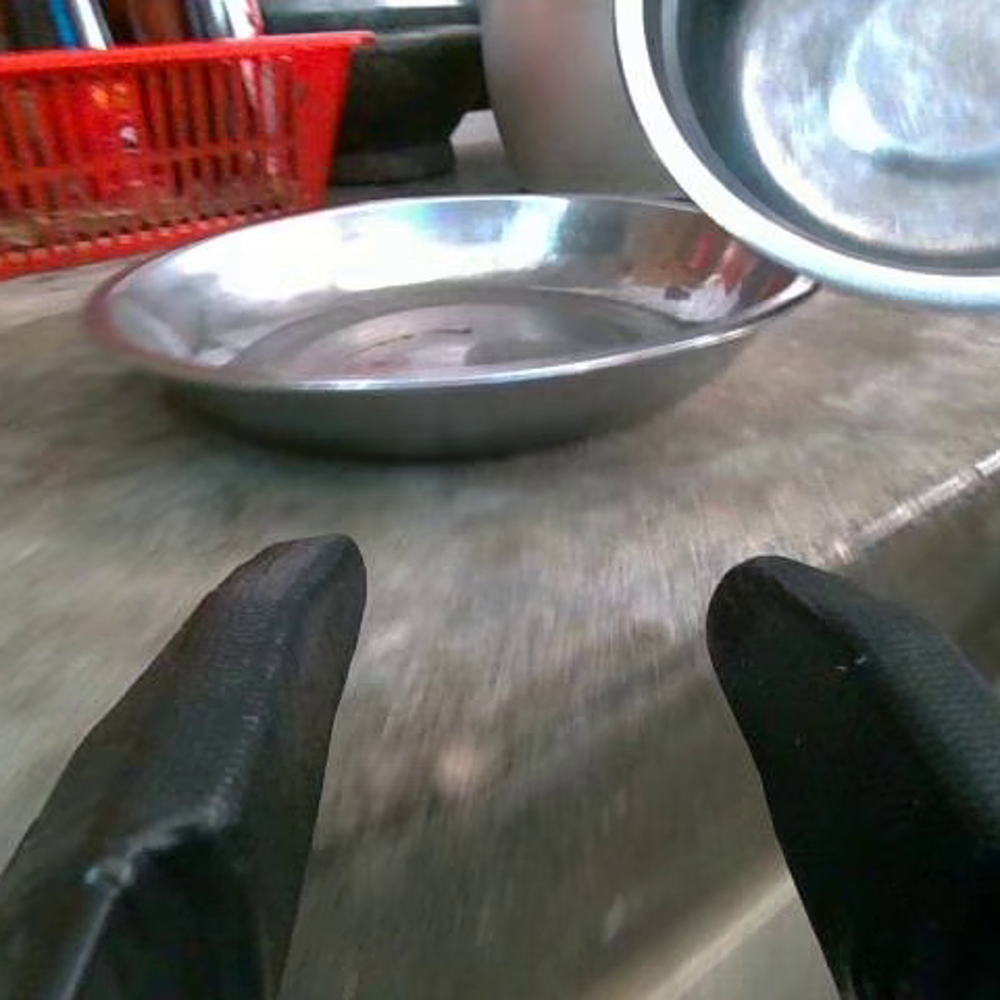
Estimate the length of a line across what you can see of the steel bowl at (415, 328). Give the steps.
Real span ≈ 14.4 cm
Opposite edges: (97, 338), (767, 317)
Span in the image = √((767 − 97)² + (338 − 317)²) = 670 px
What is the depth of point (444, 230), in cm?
29.4
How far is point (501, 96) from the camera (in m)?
0.441
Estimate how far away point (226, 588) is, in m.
0.087
